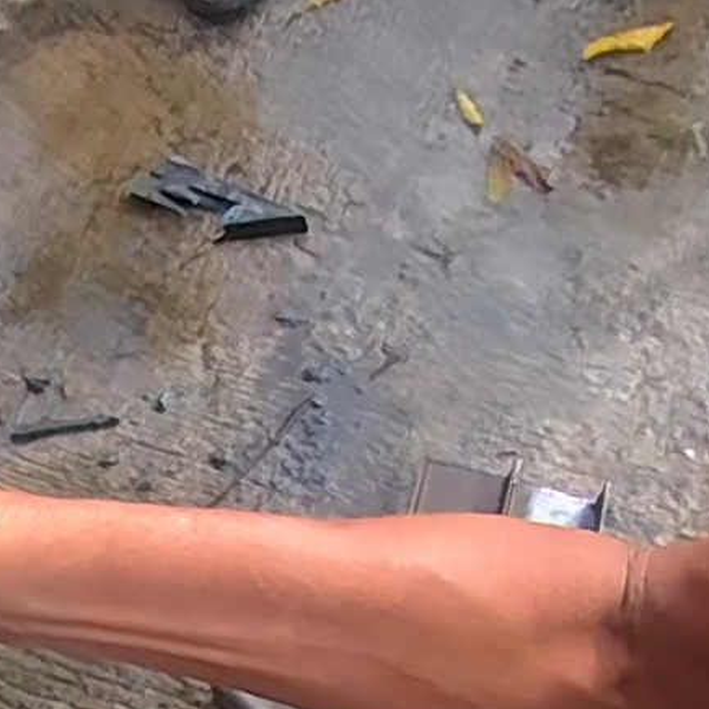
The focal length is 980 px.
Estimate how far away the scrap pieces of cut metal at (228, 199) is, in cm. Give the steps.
Edge pixels: (148, 170), (299, 235)
True span ≈ 17.1 cm
Span in the image = √((299 − 148)² + (235 − 170)²) = 164 px
Distance from the camera = focal length × true span ÷ span in the image = 980 × 17.1 ÷ 164 = 102.2 cm
